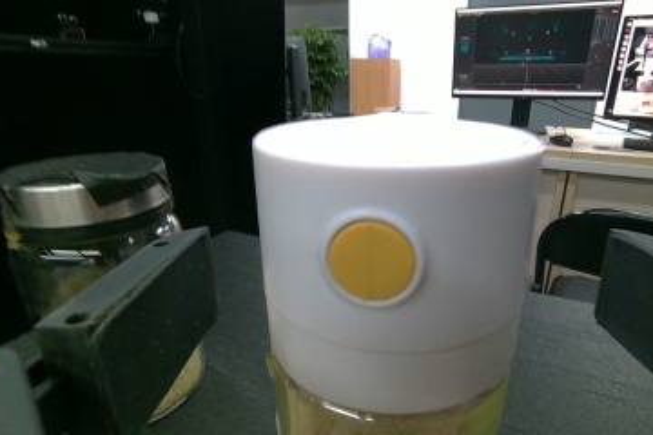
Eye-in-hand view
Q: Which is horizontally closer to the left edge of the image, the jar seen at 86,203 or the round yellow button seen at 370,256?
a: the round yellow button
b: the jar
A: b
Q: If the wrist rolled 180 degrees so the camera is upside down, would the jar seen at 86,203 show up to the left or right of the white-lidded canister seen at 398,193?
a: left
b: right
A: b
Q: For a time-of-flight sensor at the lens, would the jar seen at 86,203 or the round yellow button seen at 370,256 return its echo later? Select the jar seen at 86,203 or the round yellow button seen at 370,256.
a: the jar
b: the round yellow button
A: a
